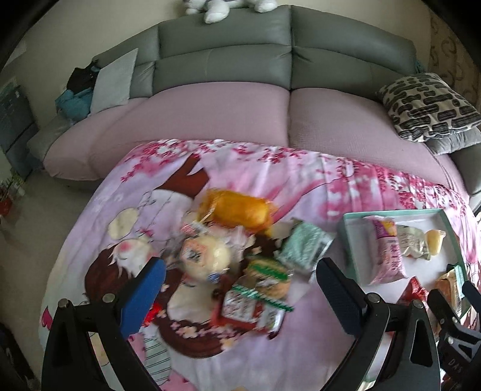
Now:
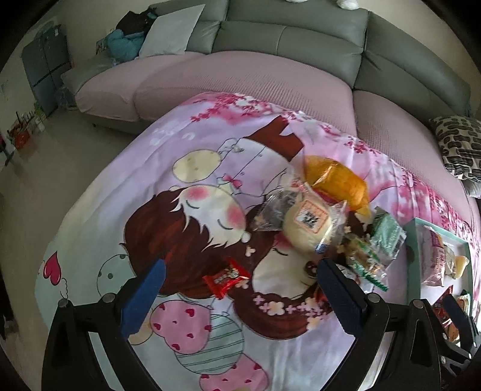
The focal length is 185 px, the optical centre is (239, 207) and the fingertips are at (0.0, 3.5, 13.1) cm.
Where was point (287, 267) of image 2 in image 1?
[196, 296]
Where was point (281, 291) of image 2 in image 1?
[193, 317]
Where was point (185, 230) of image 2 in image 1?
[119, 277]
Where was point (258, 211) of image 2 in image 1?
[168, 253]
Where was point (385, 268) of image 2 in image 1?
[306, 282]
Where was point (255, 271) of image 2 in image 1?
[170, 303]
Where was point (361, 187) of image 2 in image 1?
[260, 206]
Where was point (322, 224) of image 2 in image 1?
[205, 257]
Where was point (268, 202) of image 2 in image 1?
[168, 245]
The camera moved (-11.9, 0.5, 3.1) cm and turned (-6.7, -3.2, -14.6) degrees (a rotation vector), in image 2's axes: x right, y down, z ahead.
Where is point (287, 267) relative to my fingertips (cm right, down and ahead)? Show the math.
Same point in image 1: (196, 296)
Lens distortion: too large to triangulate
Estimated depth ≈ 19.1 cm
Right of the camera ≈ 5.3 cm
Down from the camera ≈ 6.6 cm
From the fingertips = (right, down, depth) − fingertips = (5.3, 6.6, 19.1) − (0.0, 3.5, 13.1) = (5.3, 3.1, 6.0) cm
Between the fingers? no
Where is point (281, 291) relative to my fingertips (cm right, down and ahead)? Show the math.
Same point in image 1: (193, 317)
Lens distortion: too large to triangulate
Estimated depth ≈ 17.6 cm
Right of the camera ≈ 4.4 cm
Down from the camera ≈ 8.8 cm
From the fingertips = (right, down, depth) − fingertips = (4.4, 8.8, 17.6) − (0.0, 3.5, 13.1) = (4.4, 5.3, 4.5) cm
Between the fingers? no
